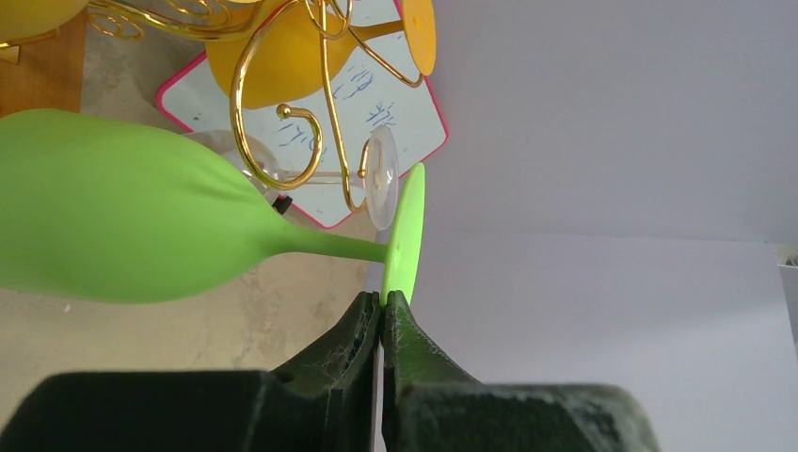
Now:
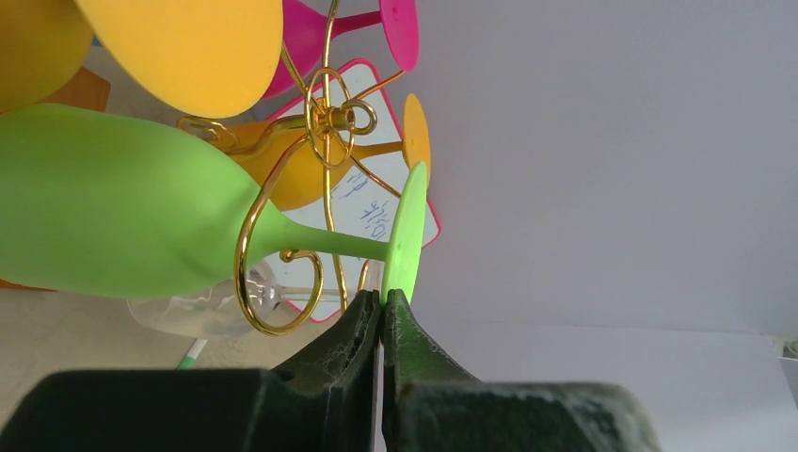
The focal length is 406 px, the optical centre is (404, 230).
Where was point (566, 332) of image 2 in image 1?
[570, 241]
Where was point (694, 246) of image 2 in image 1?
[709, 151]
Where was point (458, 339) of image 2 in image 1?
[464, 248]
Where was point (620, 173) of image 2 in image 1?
[639, 71]
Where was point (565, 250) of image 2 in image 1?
[575, 157]
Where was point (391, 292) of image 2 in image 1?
on the gripper
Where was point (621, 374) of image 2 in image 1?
[621, 280]
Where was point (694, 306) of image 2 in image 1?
[702, 215]
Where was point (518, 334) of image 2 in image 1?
[523, 243]
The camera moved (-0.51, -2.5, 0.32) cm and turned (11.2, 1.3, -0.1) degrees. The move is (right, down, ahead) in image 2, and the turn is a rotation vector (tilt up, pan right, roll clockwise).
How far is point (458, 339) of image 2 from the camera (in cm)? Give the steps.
In image 1: (464, 248)
Lens distortion: small
With the camera's turn undone = (464, 248) rotated by (-11.2, -1.3, 0.1) degrees = (456, 329)
Shift in y = 329 - 339 = -10 px
Pixels from centre = 329 - 230 = 99 px
Depth = (focal length * move down - pixels from centre * move ahead) / shift = (406 * (-2.5) - 99 * 0.32) / (-10) = (-1015 - 31.68) / (-10) = -1046.68 / (-10) = 104.7 cm
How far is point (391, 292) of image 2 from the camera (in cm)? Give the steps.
In image 1: it moves with the camera, so can't triangulate
Depth by eye ≈ 13.3 cm
